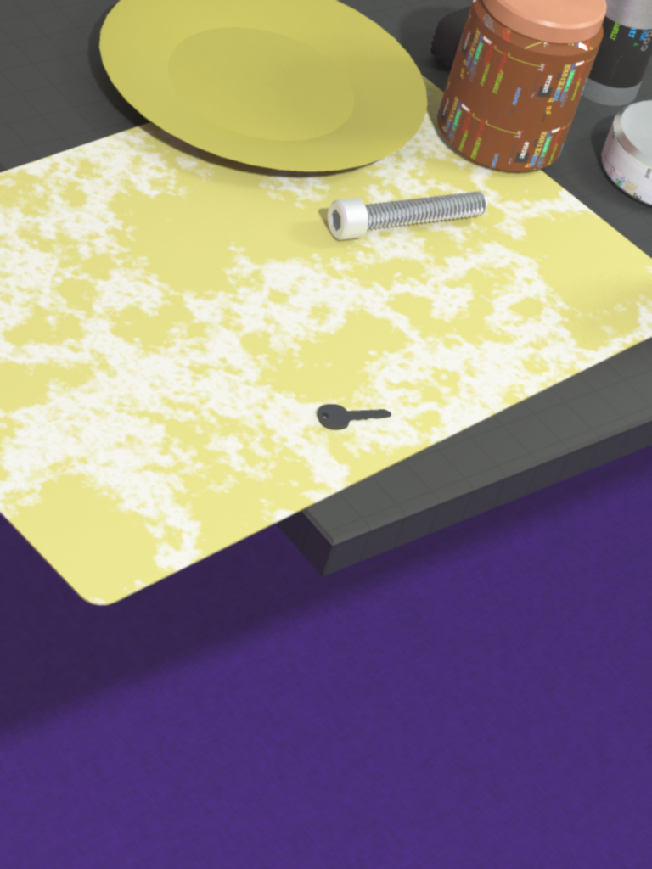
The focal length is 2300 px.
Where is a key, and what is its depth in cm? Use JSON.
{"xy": [344, 417], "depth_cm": 130.1}
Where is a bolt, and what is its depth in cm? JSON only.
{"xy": [400, 212], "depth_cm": 143.0}
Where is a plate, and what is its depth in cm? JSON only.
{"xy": [266, 79], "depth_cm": 152.6}
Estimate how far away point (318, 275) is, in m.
1.394
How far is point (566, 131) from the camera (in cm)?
151.6
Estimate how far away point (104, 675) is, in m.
2.318
